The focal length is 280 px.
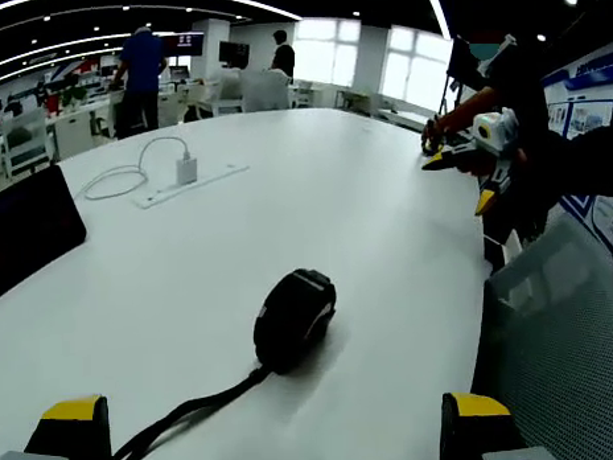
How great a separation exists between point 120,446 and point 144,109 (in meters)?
3.255

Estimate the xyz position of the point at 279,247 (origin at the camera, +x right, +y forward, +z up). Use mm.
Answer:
(-40, 411, -26)

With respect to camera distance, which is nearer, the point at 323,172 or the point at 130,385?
the point at 130,385

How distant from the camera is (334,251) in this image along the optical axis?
1.389ft

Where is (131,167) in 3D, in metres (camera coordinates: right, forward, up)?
(-0.458, 0.630, 0.180)

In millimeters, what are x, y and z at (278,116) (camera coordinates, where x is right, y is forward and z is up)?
(-140, 1385, 595)

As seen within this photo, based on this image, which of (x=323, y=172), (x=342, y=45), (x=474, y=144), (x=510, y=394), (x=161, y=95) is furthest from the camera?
(x=342, y=45)

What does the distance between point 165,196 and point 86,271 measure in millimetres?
235

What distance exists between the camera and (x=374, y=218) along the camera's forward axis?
53.8 cm

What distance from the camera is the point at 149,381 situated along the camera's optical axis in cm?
20.4

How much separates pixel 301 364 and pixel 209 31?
7.096 metres

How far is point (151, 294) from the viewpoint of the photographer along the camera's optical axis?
0.296 m

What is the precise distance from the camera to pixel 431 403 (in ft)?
0.743

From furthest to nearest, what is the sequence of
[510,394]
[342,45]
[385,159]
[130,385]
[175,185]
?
[342,45], [385,159], [175,185], [510,394], [130,385]

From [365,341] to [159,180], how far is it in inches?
21.25

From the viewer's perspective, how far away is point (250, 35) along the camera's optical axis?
5.886 metres

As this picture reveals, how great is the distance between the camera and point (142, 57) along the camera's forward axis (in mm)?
2195

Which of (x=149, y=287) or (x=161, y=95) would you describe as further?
(x=161, y=95)

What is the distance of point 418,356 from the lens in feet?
0.912

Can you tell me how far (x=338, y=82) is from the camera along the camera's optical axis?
18.076 ft

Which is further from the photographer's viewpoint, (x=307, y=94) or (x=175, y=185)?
(x=307, y=94)

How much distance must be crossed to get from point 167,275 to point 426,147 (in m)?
1.215

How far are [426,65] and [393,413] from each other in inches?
231.05
